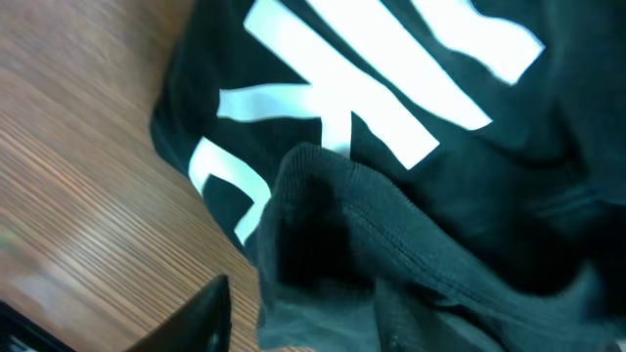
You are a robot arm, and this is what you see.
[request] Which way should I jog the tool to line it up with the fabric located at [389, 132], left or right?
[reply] Right, I think.
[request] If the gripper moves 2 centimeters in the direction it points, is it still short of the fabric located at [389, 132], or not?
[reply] Yes.
